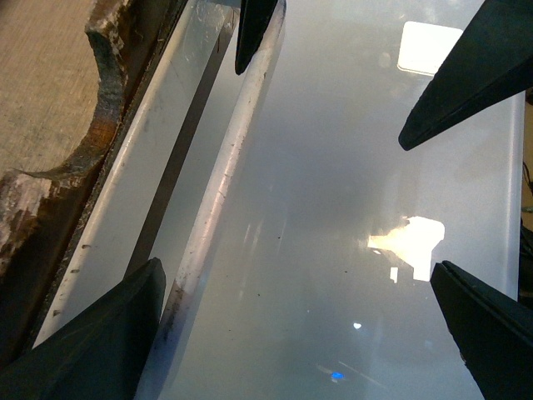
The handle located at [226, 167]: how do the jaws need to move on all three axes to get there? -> Head 0.9 inches left, 1.0 inches up and 0.7 inches forward.
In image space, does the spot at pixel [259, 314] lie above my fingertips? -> No.
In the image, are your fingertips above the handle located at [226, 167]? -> No.
